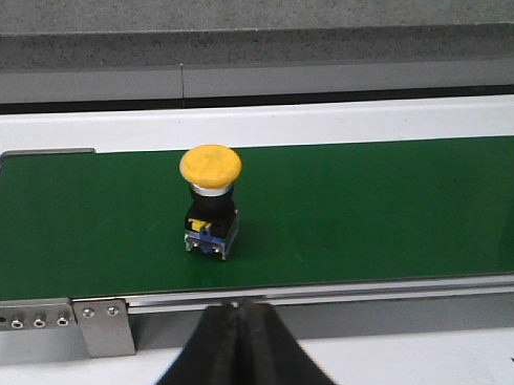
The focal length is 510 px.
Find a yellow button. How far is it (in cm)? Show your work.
Position in the image: (211, 165)
Edge pixels: (179, 166), (240, 166)
Span in pixels = 240 - 179 = 61 px
Physical span: about 3.8 cm
Distance = focal length * physical span / span in pixels = 510 * 3.8 / 61 = 31.8 cm
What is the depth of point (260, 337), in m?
0.10
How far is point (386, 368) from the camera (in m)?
0.38
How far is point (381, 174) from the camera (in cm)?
42.6
